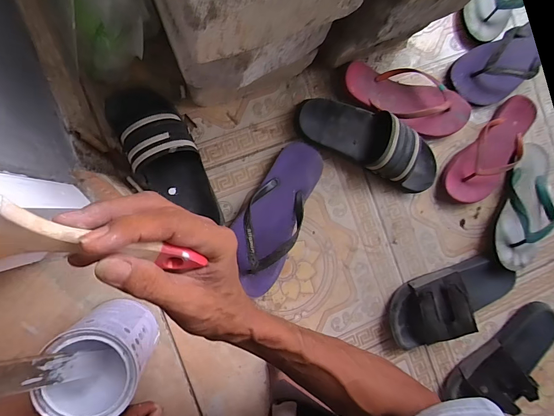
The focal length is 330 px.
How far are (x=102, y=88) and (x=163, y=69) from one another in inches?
3.93

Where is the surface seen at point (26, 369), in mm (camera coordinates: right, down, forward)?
(-238, 153, 314)

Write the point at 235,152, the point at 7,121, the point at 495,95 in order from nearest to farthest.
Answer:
the point at 7,121 → the point at 235,152 → the point at 495,95

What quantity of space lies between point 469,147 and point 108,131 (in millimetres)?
639

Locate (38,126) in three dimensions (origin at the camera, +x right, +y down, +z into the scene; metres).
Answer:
(-0.305, -0.104, 0.422)

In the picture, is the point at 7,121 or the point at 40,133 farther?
the point at 40,133

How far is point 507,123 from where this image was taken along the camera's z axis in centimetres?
63.4

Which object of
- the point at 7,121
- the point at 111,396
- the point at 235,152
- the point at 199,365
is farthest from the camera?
the point at 235,152

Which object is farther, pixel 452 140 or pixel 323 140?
pixel 452 140

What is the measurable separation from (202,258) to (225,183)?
346 mm

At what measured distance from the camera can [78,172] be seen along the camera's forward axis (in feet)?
1.500

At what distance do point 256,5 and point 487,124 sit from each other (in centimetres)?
55.4

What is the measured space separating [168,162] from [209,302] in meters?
0.346

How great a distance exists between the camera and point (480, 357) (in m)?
0.611

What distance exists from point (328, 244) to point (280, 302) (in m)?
0.130

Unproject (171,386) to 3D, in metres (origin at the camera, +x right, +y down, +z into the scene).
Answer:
(-0.152, 0.257, 0.473)

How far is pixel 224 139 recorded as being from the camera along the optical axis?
0.556 m

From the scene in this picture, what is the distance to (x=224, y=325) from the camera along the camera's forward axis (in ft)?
0.786

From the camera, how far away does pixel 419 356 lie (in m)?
0.611

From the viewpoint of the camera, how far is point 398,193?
60.0cm

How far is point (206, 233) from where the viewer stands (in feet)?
0.700

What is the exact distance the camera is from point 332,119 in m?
0.571

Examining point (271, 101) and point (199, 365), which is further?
point (271, 101)
